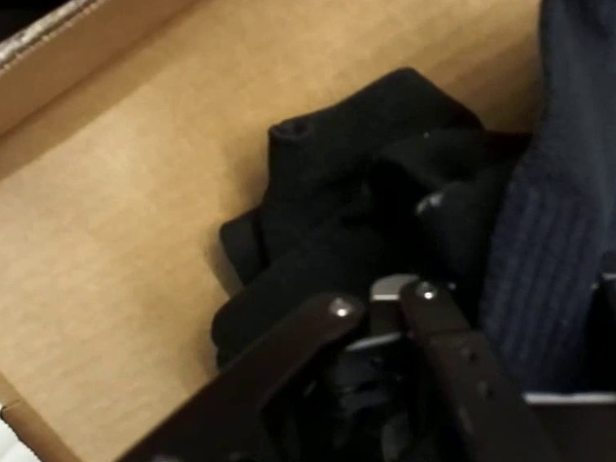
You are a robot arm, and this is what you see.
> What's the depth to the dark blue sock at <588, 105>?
125 millimeters
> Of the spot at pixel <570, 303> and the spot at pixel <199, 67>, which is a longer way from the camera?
the spot at pixel <199, 67>
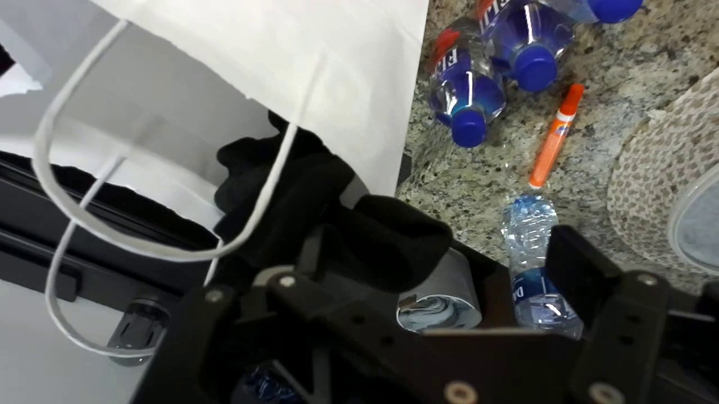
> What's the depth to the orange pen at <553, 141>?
423 millimeters
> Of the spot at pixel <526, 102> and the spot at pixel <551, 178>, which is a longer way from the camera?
the spot at pixel <551, 178>
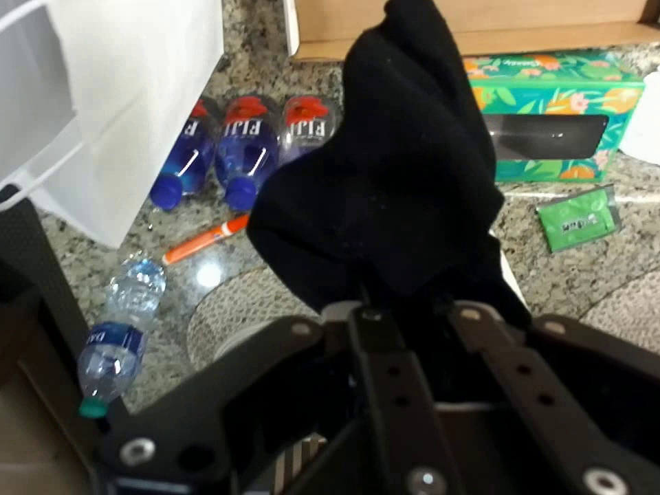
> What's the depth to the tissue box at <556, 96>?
526 millimeters
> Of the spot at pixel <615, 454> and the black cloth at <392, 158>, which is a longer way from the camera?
the black cloth at <392, 158>
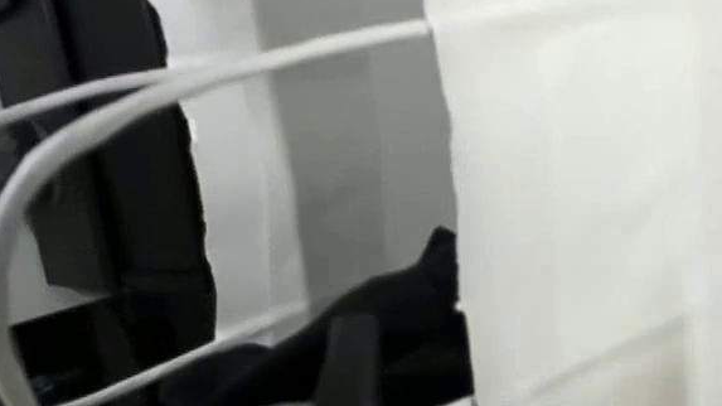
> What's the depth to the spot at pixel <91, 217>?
1344 millimeters
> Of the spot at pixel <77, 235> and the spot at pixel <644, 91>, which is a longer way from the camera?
the spot at pixel <77, 235>
